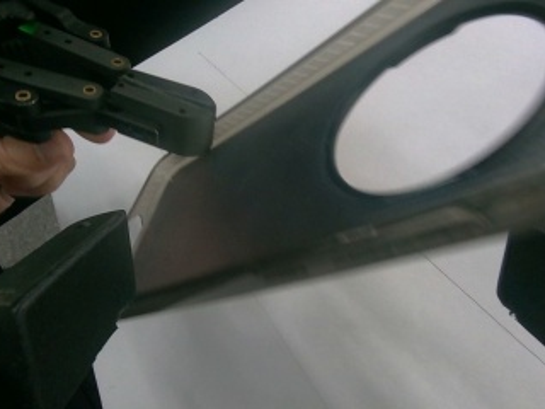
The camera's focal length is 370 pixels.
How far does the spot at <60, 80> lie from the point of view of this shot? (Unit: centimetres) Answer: 14.2
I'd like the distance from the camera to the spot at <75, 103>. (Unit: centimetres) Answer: 14.1
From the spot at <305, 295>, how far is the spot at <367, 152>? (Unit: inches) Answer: 4.5
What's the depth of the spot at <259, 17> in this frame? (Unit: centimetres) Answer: 41.9
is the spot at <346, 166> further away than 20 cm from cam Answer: yes
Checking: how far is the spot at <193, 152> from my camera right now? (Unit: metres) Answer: 0.152
